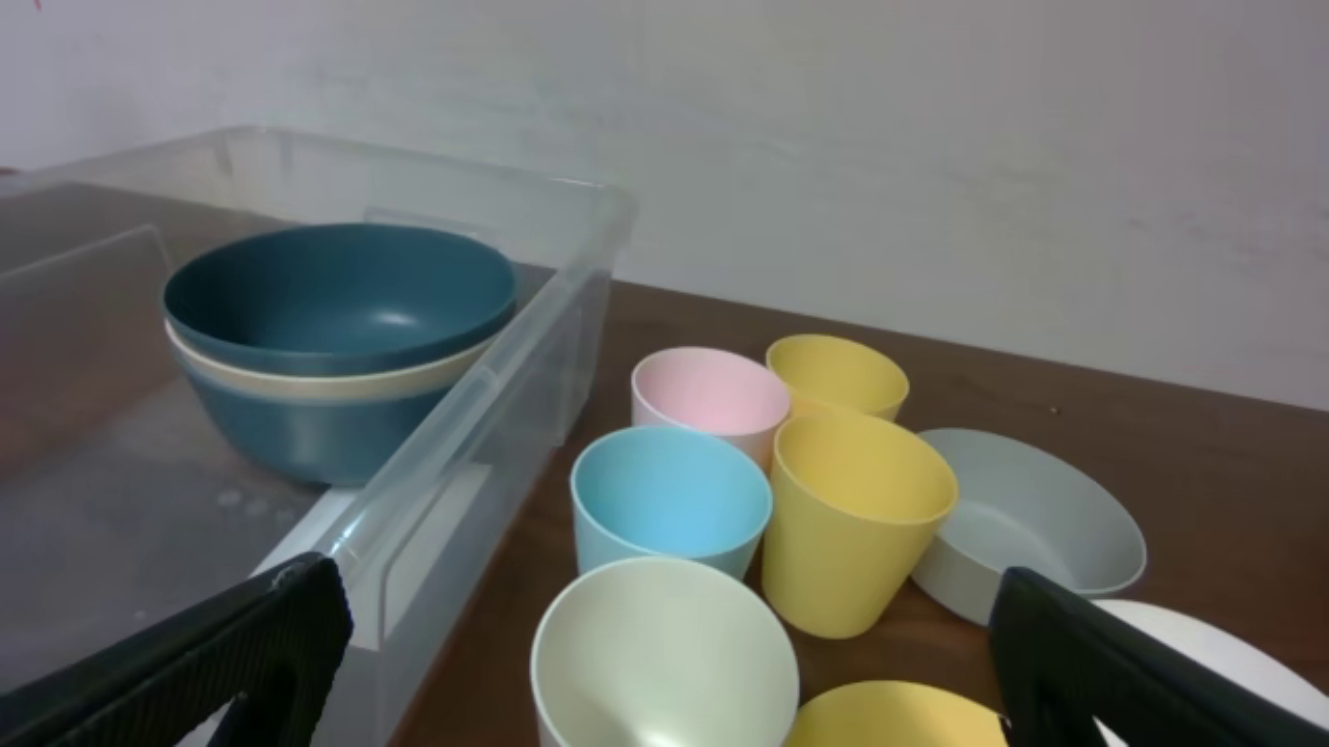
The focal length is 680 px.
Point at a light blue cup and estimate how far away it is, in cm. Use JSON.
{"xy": [671, 490], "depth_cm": 29.5}
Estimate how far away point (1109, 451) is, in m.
0.474
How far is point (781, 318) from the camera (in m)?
0.602
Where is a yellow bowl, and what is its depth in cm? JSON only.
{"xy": [864, 714], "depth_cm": 22.9}
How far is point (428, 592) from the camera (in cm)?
23.8
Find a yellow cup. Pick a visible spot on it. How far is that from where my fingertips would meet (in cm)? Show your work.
Where the fingertips would meet: at (657, 618), depth ≈ 9.5 cm
Yellow cup: at (860, 476), depth ≈ 32.2 cm
Forward = object depth − fingertip depth = 32.2 − 9.5 = 22.7 cm
Right of the fingertips ≈ 9.7 cm
Down from the fingertips ≈ 1.6 cm
Total distance = √(forward² + right² + down²) = √(22.7² + 9.7² + 1.6²) = 24.7 cm
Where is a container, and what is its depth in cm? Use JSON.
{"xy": [146, 517], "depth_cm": 31.3}
